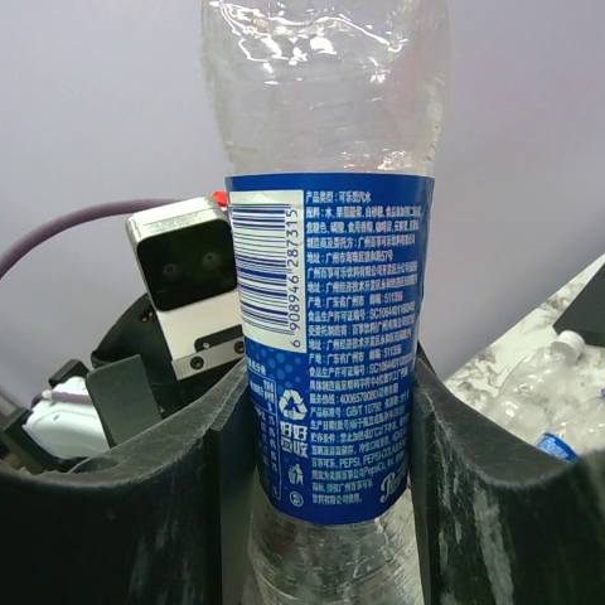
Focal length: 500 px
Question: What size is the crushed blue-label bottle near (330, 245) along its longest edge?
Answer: about 7.3 centimeters

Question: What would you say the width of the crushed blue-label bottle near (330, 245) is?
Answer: about 3.7 centimeters

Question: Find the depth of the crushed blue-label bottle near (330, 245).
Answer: about 9.3 centimeters

